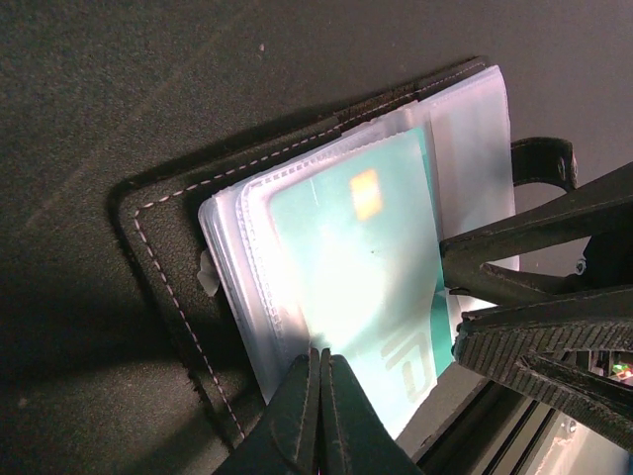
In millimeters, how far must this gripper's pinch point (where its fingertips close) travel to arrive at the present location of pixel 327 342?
8

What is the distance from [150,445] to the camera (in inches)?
3.16

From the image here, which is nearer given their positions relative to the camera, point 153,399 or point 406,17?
point 153,399

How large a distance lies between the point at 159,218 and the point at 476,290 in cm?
10.4

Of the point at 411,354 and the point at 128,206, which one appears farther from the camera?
the point at 411,354

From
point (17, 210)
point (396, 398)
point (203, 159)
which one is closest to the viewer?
point (17, 210)

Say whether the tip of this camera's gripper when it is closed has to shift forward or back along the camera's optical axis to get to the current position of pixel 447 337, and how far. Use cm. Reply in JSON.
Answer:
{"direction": "forward", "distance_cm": 3.9}

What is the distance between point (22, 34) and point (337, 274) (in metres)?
0.074

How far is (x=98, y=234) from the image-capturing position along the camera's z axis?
7.0 cm

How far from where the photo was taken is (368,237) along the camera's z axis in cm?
10.1

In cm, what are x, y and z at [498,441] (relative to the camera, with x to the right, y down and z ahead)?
(10.1, 11.2, 21.3)

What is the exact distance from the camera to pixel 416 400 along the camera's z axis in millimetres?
127

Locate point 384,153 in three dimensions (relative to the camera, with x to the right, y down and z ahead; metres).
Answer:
(0.017, -0.023, 0.102)

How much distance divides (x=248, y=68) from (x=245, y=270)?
0.046 meters

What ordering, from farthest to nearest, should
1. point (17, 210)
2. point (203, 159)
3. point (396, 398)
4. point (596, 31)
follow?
point (596, 31)
point (396, 398)
point (203, 159)
point (17, 210)

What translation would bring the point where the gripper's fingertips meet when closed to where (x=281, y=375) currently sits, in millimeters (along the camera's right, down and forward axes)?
(-9, -1, -5)

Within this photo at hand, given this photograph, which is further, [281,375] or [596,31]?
[596,31]

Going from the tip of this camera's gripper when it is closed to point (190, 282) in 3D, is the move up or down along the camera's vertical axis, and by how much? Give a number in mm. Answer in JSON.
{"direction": "up", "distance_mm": 24}

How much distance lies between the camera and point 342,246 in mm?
95

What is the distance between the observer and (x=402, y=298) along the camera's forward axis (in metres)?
0.114

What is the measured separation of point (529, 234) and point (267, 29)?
3.72 inches

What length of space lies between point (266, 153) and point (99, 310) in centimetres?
4.9

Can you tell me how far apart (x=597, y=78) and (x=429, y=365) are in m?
0.286

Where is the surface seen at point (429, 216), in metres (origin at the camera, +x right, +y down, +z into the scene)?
(0.034, -0.007, 0.119)

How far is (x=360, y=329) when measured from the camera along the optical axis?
10.3 cm

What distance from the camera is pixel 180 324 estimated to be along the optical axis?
0.082 m

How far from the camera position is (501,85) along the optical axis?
14.7 centimetres
